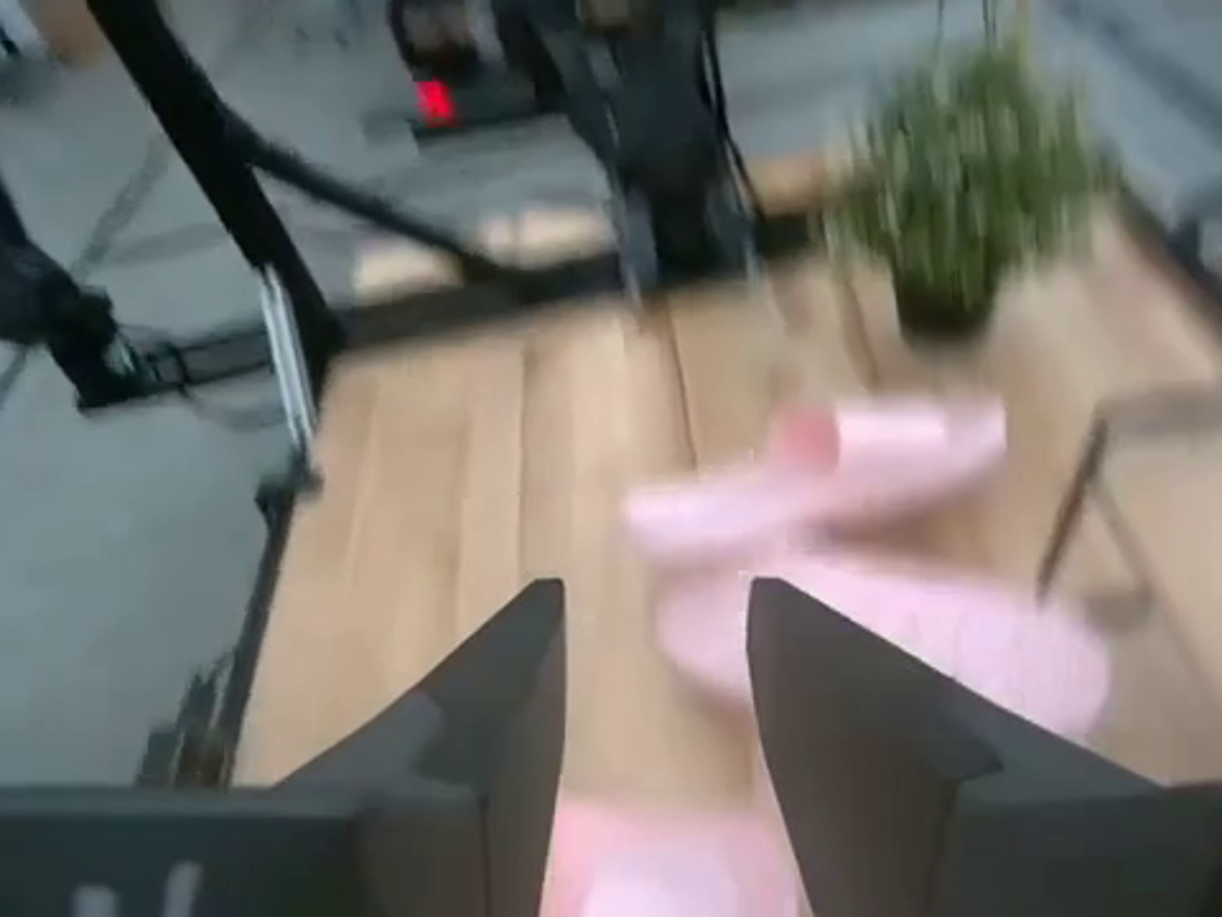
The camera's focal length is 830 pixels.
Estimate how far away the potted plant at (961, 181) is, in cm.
51.7
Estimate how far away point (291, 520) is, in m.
0.690
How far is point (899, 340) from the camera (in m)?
0.658
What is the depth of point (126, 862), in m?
0.035
